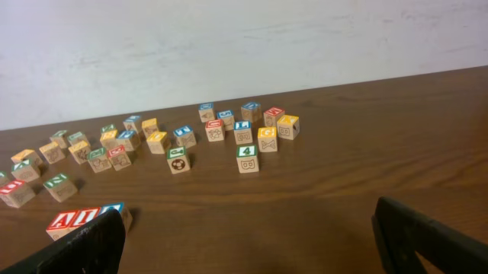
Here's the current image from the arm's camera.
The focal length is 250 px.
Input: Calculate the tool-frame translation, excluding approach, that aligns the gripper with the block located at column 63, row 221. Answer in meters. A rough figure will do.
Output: In the gripper's frame, pointing the fingers straight at the block located at column 63, row 221 calls for a shift of 0.22 m left and 0.15 m down.
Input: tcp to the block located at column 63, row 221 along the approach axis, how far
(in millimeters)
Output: The remaining forward travel before the fingers are even with the block located at column 63, row 221 is 159 mm.
